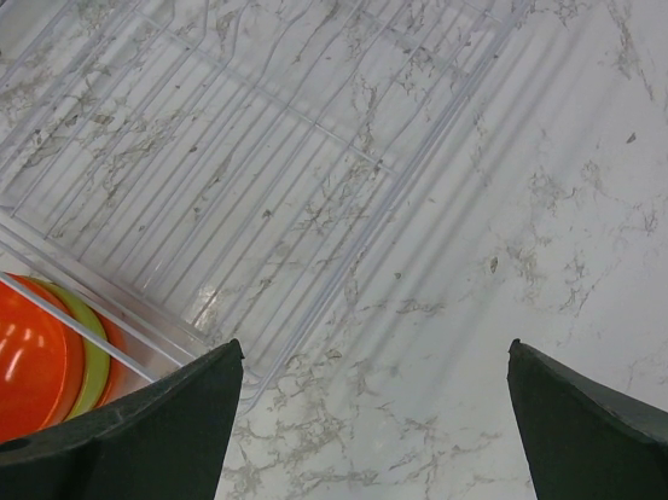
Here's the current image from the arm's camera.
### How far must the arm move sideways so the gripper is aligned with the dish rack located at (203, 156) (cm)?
14.4cm left

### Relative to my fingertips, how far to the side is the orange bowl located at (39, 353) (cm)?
20.9cm left

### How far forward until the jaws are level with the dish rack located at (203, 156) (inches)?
approximately 10.4in

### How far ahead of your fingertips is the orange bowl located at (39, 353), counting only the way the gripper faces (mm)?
approximately 80mm

